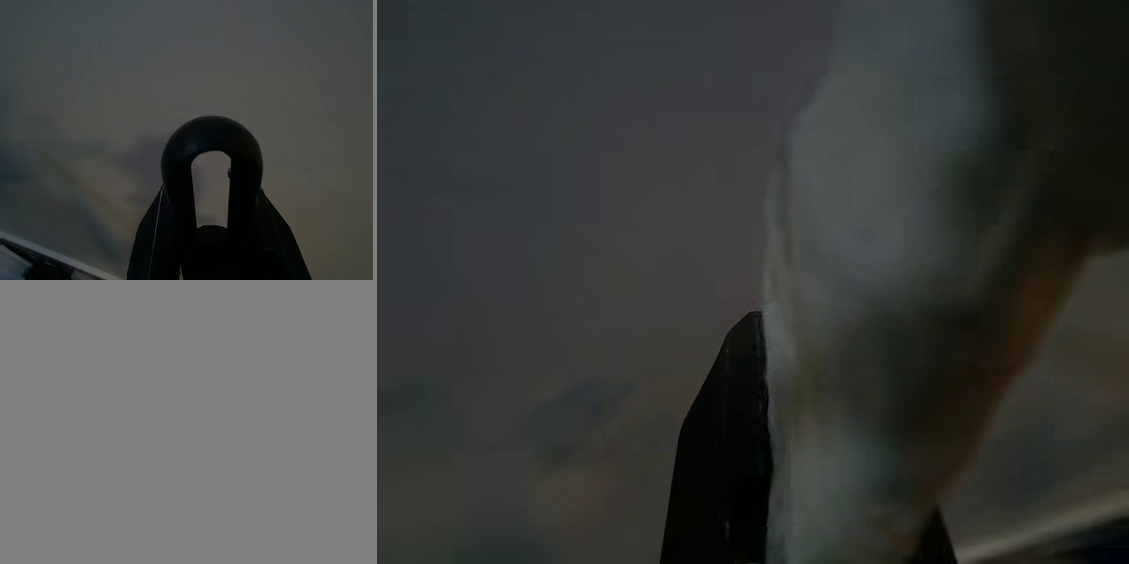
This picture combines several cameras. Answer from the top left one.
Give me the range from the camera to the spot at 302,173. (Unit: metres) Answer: approx. 0.224 m
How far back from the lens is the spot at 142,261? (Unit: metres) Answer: approx. 0.066 m
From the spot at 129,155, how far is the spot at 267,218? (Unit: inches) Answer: approx. 9.2 in
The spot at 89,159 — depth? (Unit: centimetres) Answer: approx. 32.1 cm
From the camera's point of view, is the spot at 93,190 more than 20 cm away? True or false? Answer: true
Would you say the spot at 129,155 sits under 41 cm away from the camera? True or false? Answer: true
